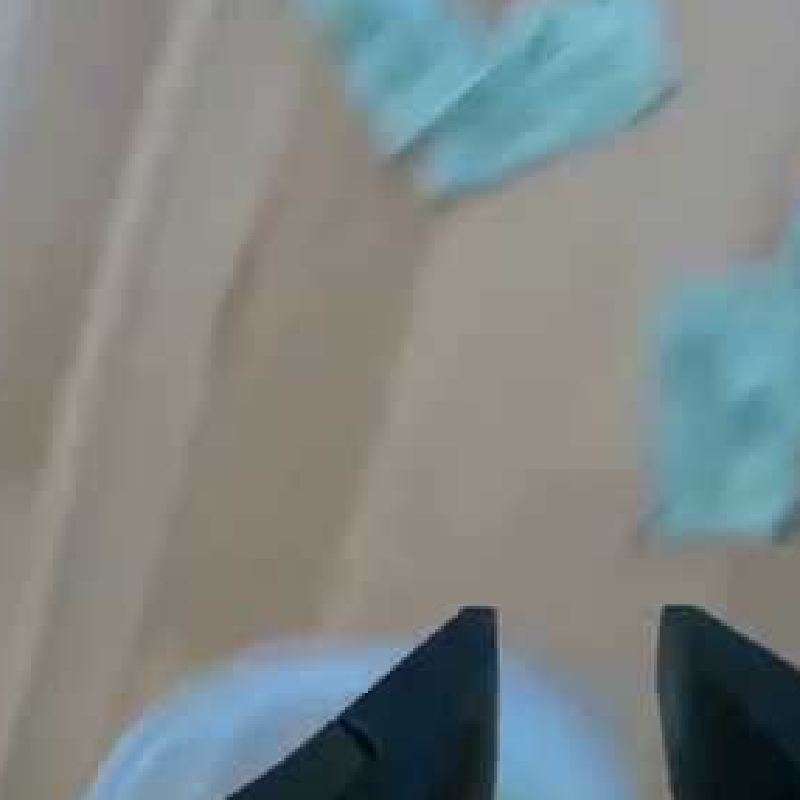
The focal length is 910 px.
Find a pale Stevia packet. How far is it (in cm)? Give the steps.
Pixel: (579, 77)
Edge pixels: (443, 121), (664, 29)
Span in pixels = √((664 - 443)² + (121 - 29)²) = 239 px
Actual span ≈ 5.6 cm
Distance = focal length · actual span / span in pixels = 910 · 5.6 / 239 = 21.3 cm
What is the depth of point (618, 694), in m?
0.218
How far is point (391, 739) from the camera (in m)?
0.071
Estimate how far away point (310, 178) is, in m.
0.235
